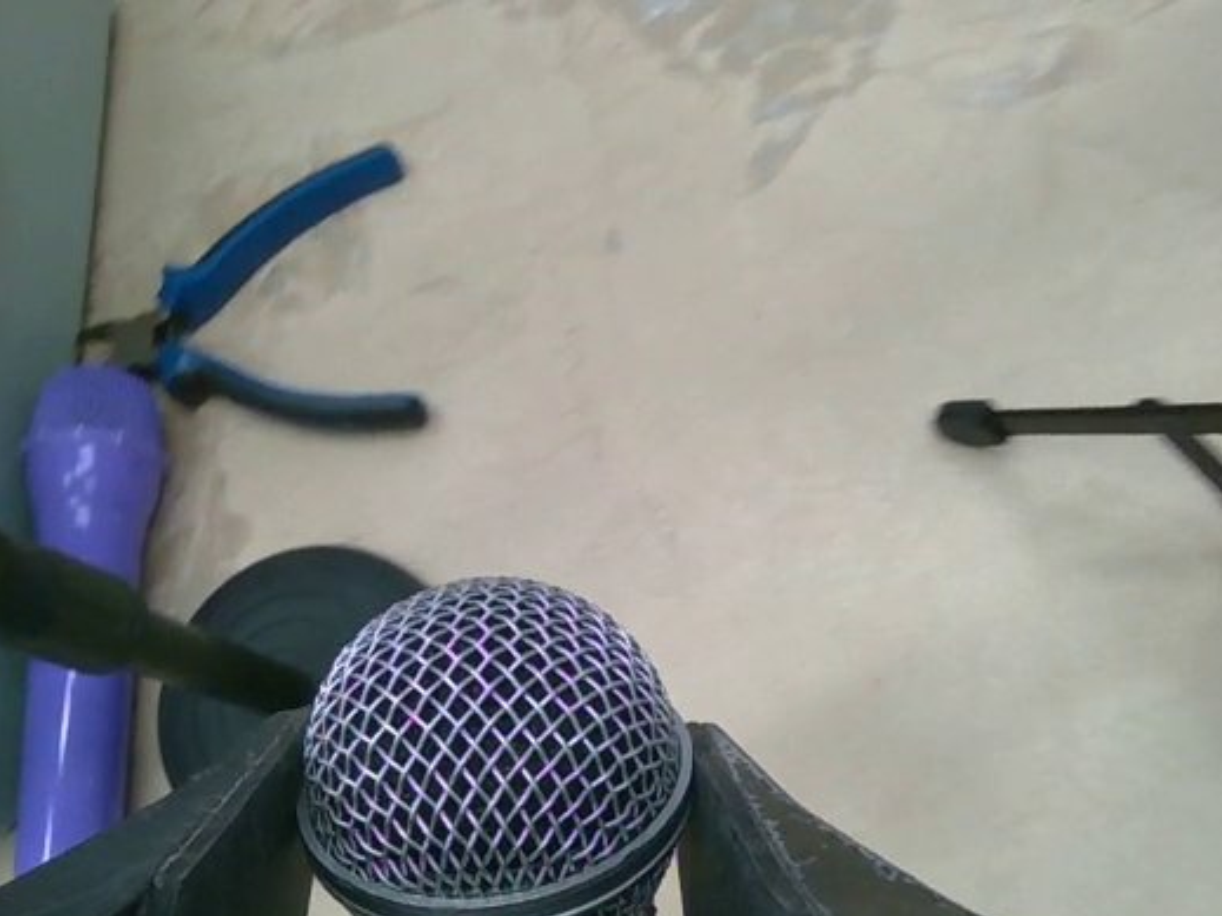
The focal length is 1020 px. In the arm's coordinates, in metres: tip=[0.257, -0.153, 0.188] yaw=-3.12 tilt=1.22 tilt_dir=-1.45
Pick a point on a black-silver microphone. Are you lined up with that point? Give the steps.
Black-silver microphone: pixel (497, 742)
Spot straight below the gripper: (504, 737)
Error right in the image ≈ 0.008 m
Error up in the image ≈ -0.006 m
Image right, in the arm's axes = (cos(yaw), sin(yaw)) = (cos(-3.12), sin(-3.12)) = (-1.000, -0.022)
Image up, in the arm's axes = (-sin(yaw), cos(yaw)) = (0.022, -1.000)
Move = error right × image right + error up × image up = 0.008 × (-1.000, -0.022) + (-0.006) × (0.022, -1.000) = (-0.008, 0.006) m
Goal = tip + move = (0.257, -0.153) + (-0.008, 0.006) = (0.249, -0.147) m
Length of the move = √((-0.008)² + 0.006²) = 0.010 m
Lined up (within 0.02 m)? 0.010 < 0.02, so yes
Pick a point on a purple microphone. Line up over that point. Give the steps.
Purple microphone: pixel (78, 749)
Spot straight below the gripper: (504, 737)
Error right in the image ≈ -0.191 m
Error up in the image ≈ 0.032 m
Image right, in the arm's axes = (cos(yaw), sin(yaw)) = (cos(-3.12), sin(-3.12)) = (-1.000, -0.022)
Image up, in the arm's axes = (-sin(yaw), cos(yaw)) = (0.022, -1.000)
Move = error right × image right + error up × image up = -0.191 × (-1.000, -0.022) + 0.032 × (0.022, -1.000) = (0.192, -0.028) m
Goal = tip + move = (0.257, -0.153) + (0.192, -0.028) = (0.449, -0.181) m
Length of the move = √(0.192² + (-0.028)²) = 0.194 m
Lined up before the move (within 0.02 m)? 0.194 ≥ 0.02, so no
